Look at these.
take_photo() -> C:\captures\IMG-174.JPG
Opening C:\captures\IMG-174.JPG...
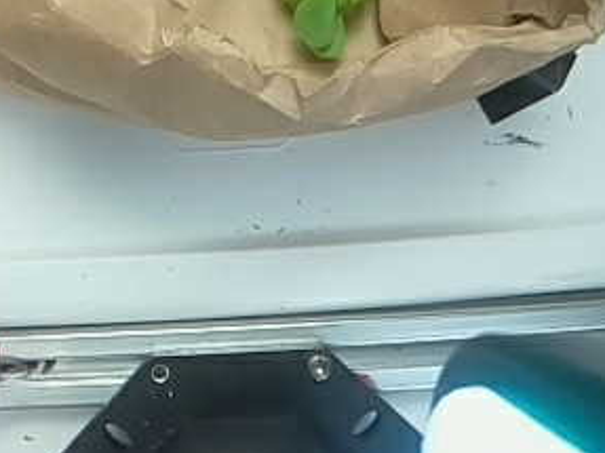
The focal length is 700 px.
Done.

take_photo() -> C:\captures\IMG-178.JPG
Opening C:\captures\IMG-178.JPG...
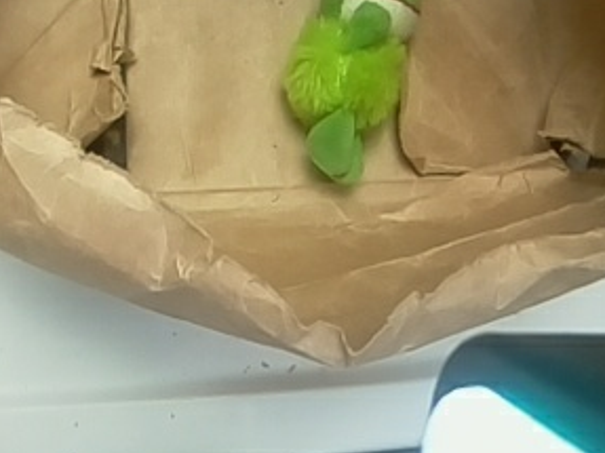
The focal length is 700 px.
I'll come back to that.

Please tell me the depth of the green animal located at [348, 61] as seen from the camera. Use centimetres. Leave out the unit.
22.8
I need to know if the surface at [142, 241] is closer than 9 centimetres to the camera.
no
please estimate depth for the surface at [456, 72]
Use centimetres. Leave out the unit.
26.7
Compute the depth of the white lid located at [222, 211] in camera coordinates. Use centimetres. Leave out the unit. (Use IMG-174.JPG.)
27.8
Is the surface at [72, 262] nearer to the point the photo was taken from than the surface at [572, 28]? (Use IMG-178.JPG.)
yes
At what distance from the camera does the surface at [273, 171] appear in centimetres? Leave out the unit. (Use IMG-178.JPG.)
25.7
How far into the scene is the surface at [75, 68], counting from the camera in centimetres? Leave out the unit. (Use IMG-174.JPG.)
16.7
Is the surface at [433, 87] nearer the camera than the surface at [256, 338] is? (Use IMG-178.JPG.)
no
